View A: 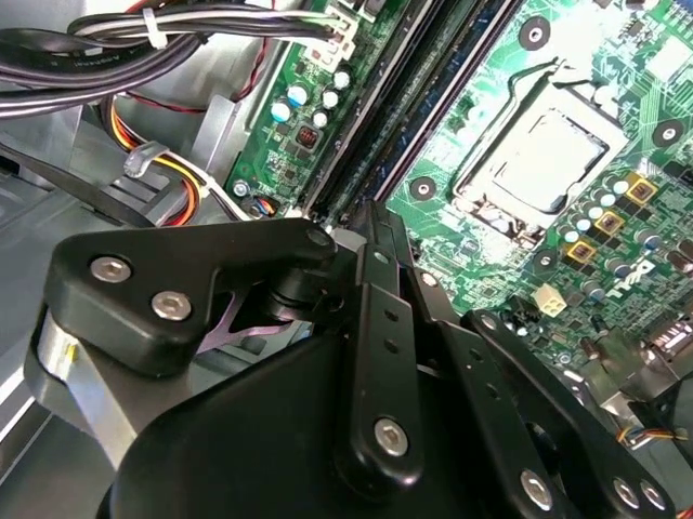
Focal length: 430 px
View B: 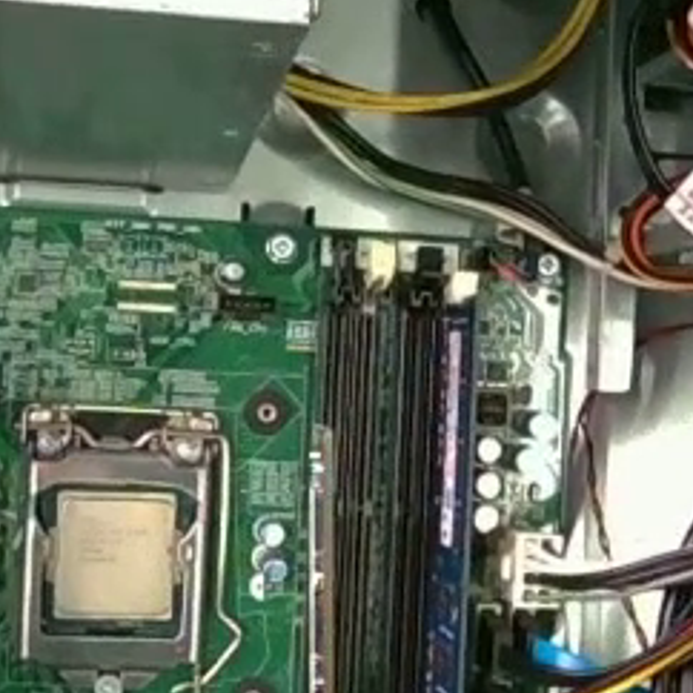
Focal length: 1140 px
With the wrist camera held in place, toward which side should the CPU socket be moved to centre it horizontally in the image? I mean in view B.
right
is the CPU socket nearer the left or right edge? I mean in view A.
right
